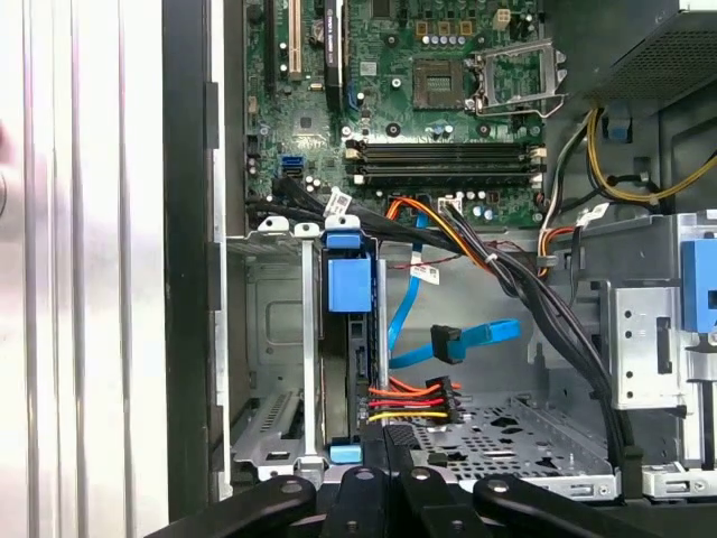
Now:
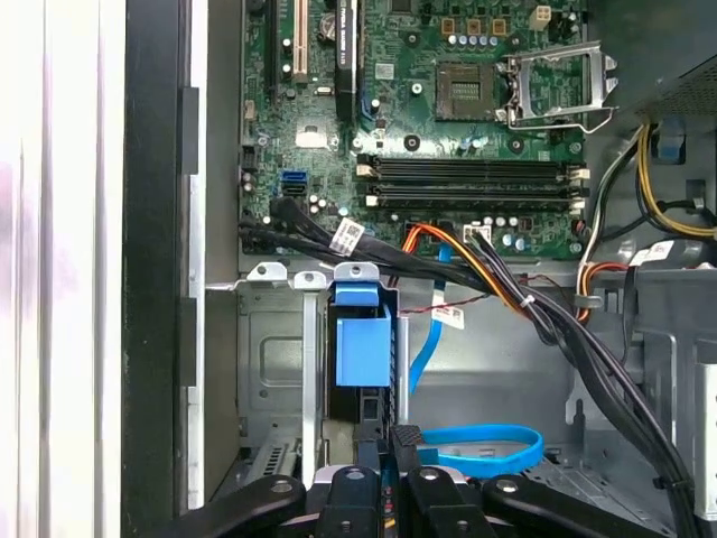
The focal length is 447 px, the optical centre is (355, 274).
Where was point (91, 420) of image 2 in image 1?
[120, 378]
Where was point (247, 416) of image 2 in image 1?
[255, 370]
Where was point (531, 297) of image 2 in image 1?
[494, 255]
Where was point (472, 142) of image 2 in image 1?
[445, 128]
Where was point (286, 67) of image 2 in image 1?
[283, 67]
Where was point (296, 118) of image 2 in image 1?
[292, 110]
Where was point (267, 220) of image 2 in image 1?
[269, 198]
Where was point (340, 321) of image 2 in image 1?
[330, 261]
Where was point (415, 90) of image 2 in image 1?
[394, 84]
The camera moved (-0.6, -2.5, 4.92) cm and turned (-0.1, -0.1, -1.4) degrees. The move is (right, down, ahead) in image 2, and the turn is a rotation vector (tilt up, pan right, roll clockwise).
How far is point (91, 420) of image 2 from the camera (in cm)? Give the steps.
Same point in image 1: (120, 378)
Lens distortion: small
Without the rotation = (120, 378) rotated by (0.1, 0.1, 1.4) degrees = (119, 371)
Disparity in y = 371 - 420 = -49 px
Pixels from centre = 371 - 274 = 97 px
Depth = (focal length * move down - pixels from centre * move ahead) / disparity = (447 * (-2.5) - 97 * 4.92) / (-49) = (-1117.5 - 477.24) / (-49) = -1594.74 / (-49) = 32.5 cm
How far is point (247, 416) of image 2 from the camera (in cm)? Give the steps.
Same point in image 1: (255, 370)
Lens distortion: small
Without the rotation = (255, 370) rotated by (0.1, 0.1, 1.4) degrees = (254, 367)
Disparity in y = 367 - 416 = -49 px
Pixels from centre = 367 - 274 = 93 px
Depth = (focal length * move down - pixels from centre * move ahead) / disparity = (447 * (-2.5) - 93 * 4.92) / (-49) = (-1117.5 - 457.56) / (-49) = -1575.06 / (-49) = 32.1 cm
